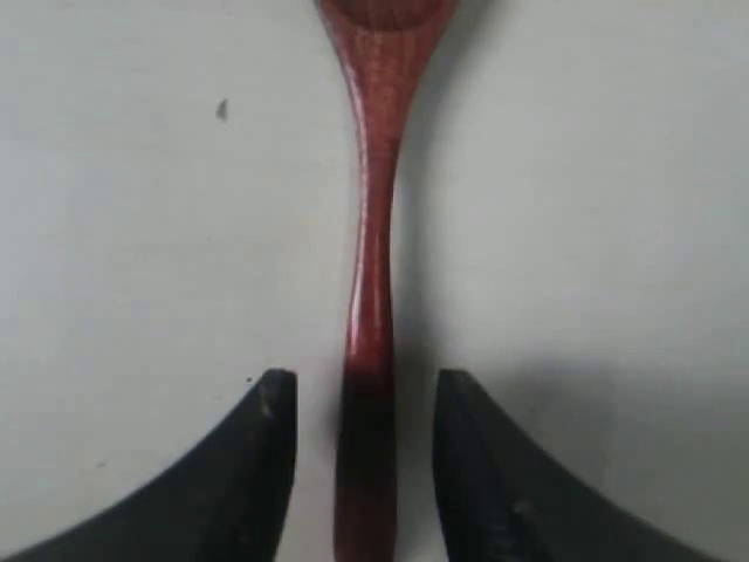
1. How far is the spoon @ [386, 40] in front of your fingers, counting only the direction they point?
3.4 cm
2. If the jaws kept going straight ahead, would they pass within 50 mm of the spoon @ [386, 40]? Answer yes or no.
no
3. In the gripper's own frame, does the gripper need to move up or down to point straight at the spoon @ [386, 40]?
up
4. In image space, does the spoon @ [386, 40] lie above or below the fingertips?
above
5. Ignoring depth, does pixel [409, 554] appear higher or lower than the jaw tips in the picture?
lower
